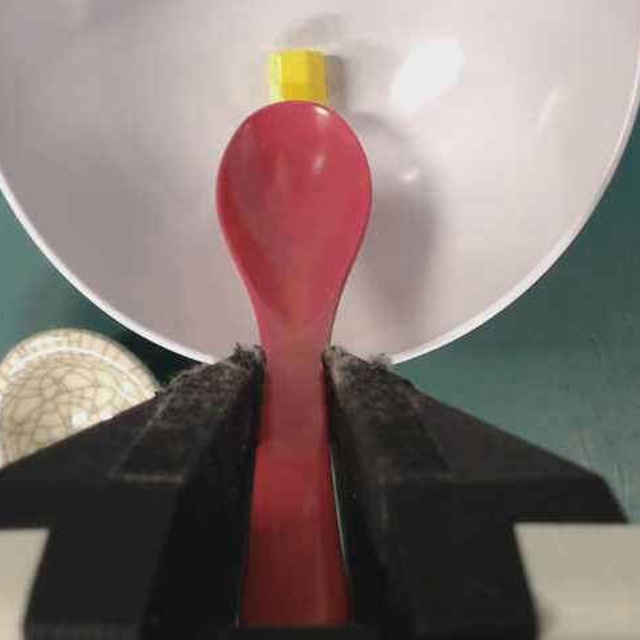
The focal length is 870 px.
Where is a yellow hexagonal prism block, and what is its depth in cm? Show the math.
Location: (298, 75)
Endpoints: (271, 77), (327, 77)
Span in pixels = 327 − 271 = 56 px
True span ≈ 1.5 cm
Distance = focal length × true span ÷ span in pixels = 870 × 1.5 ÷ 56 = 23.3 cm
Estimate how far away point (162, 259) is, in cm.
22.2
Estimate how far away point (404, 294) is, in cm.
21.6
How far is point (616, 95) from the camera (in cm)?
18.0
